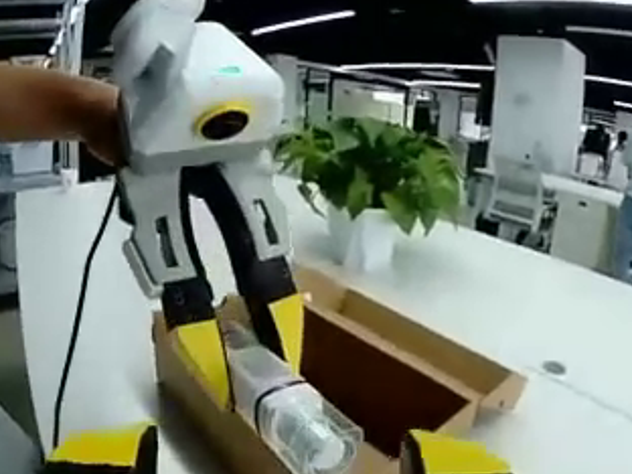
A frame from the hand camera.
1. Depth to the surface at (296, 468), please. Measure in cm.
Its depth is about 15.5 cm.
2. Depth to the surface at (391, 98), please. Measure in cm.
Its depth is about 571.6 cm.
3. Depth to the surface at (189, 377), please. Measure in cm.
Its depth is about 36.0 cm.
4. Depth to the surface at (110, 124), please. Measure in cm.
Its depth is about 22.2 cm.
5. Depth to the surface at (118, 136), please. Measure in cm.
Its depth is about 21.8 cm.
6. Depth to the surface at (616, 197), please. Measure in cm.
Its depth is about 287.3 cm.
